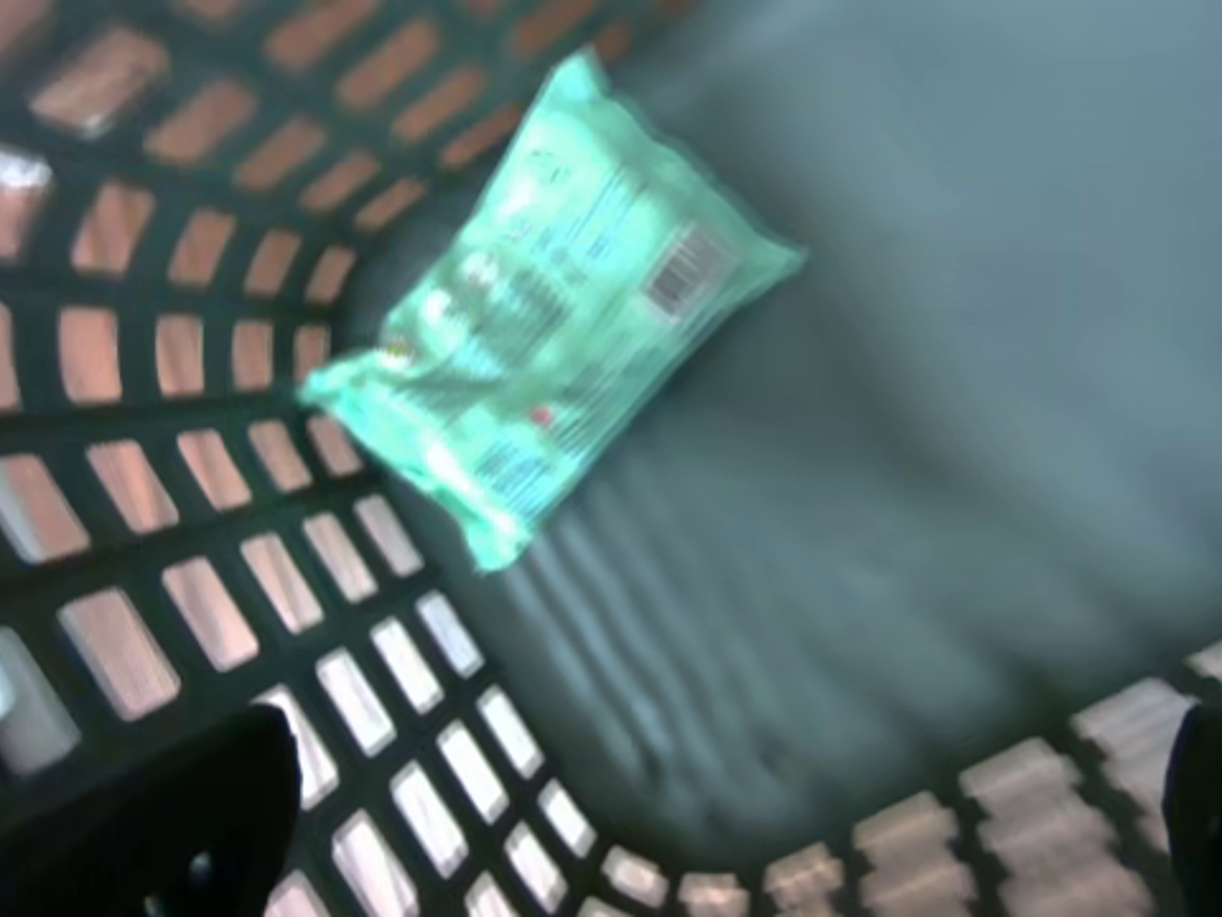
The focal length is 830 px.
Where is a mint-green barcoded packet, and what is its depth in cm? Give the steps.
Location: (607, 255)
Opposite edges: (393, 466), (687, 158)
Size in the image = √((687 - 393)² + (466 - 158)²) = 426 px
Actual size ≈ 12.1 cm
Distance from the camera = focal length · actual size / size in the image = 830 · 12.1 / 426 = 23.6 cm
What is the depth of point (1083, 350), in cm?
23.8
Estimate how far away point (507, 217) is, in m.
0.230
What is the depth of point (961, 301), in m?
0.241
